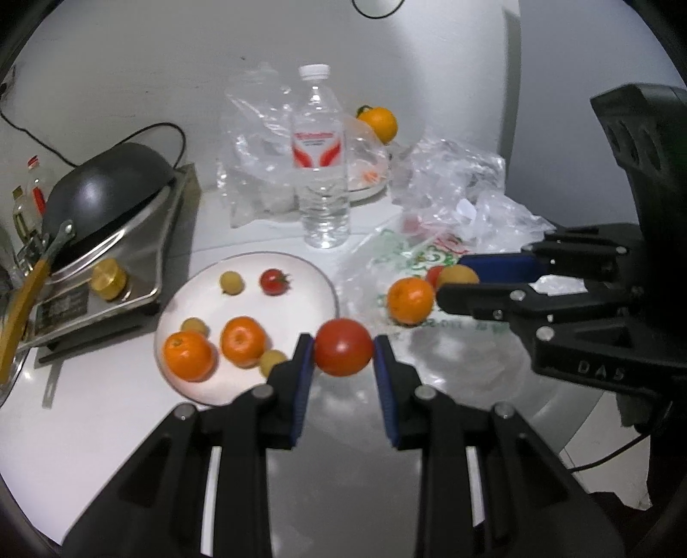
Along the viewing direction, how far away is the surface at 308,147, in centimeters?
About 25.5 centimeters
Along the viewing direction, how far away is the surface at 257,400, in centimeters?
About 7.2 centimeters
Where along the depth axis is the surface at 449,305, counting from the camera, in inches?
About 5.3 inches
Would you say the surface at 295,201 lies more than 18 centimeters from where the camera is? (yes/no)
Yes
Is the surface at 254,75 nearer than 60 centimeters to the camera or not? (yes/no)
Yes
